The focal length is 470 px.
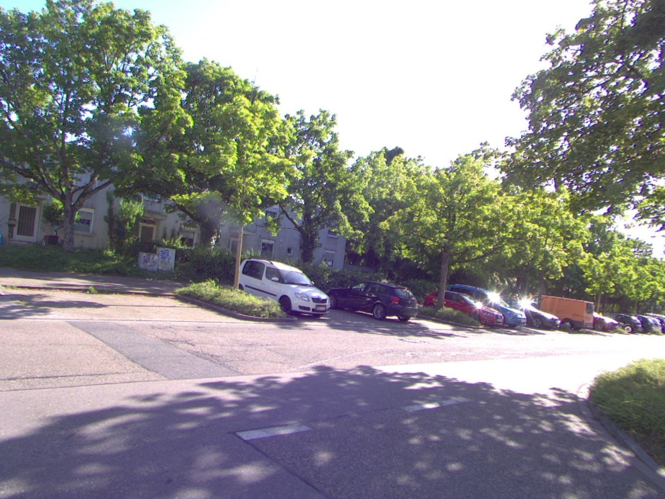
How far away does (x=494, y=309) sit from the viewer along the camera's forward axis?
2448 centimetres

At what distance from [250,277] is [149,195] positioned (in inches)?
465

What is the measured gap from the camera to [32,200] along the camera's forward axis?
21.5 metres

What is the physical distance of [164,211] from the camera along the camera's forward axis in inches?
1233

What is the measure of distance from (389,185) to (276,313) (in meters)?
20.5

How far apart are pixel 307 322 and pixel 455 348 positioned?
4.52 meters

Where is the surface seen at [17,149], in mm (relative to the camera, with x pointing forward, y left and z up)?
(19449, 13156, 3981)

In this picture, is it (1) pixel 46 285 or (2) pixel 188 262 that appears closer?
(1) pixel 46 285

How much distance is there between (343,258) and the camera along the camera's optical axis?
43.1m

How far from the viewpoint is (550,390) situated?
8.28 m

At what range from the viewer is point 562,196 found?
1283 cm

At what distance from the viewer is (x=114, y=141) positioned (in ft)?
65.7

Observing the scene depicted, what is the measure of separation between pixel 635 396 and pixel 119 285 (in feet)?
50.5

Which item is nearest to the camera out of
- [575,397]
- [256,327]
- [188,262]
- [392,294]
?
[575,397]

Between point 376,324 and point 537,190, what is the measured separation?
23.4 feet

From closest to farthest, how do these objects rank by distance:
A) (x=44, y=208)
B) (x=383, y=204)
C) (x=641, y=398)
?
(x=641, y=398), (x=44, y=208), (x=383, y=204)

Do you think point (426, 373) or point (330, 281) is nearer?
point (426, 373)

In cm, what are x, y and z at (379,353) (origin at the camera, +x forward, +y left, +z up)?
(970, -99, -211)

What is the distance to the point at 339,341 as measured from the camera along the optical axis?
10.9 m

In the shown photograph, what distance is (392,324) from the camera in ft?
57.2

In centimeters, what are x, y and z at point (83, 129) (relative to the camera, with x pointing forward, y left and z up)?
(1980, 1056, 486)

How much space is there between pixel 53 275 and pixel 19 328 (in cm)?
966

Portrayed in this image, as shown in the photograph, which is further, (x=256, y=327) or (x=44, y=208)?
(x=44, y=208)
